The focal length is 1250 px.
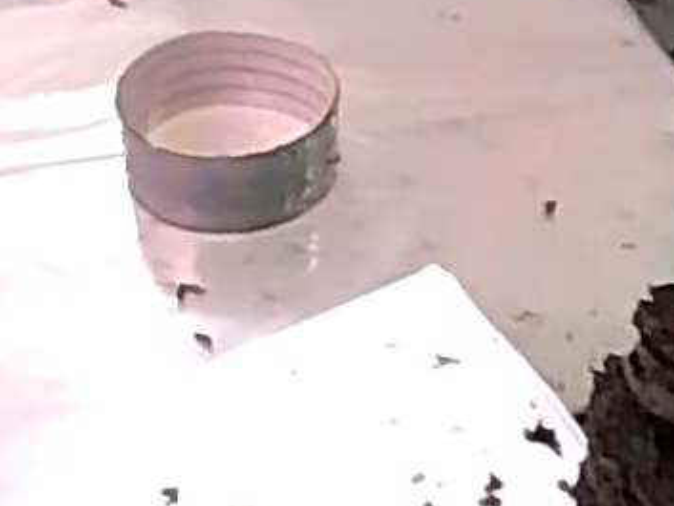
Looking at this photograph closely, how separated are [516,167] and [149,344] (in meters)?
0.365

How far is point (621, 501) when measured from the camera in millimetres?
733

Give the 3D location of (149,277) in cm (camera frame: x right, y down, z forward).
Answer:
(-15.1, 2.0, 101.5)

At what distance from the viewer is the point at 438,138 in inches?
44.98

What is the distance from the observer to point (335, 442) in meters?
0.874

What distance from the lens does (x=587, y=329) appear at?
965mm

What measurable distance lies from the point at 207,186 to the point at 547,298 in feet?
0.942

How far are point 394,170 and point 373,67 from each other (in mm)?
139

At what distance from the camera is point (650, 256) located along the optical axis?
3.396 ft

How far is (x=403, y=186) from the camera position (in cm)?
108.1

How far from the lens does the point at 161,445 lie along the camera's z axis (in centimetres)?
87.8

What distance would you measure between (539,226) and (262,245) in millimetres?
235

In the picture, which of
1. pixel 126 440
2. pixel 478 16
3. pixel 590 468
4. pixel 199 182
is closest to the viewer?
pixel 590 468

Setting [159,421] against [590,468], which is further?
[159,421]

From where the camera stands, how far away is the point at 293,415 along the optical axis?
0.892 meters

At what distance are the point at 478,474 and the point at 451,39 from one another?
0.528m

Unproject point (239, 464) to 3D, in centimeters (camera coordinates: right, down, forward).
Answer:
(-6.6, 14.4, 85.8)

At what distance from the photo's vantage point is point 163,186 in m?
1.026

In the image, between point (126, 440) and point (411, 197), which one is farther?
point (411, 197)

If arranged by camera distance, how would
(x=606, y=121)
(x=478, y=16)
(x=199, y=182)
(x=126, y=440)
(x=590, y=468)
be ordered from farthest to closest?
(x=478, y=16), (x=606, y=121), (x=199, y=182), (x=126, y=440), (x=590, y=468)

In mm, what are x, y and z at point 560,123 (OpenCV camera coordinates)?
(205, -119, 1144)

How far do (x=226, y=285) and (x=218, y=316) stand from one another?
0.121ft

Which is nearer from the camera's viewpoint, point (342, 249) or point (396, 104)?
point (342, 249)
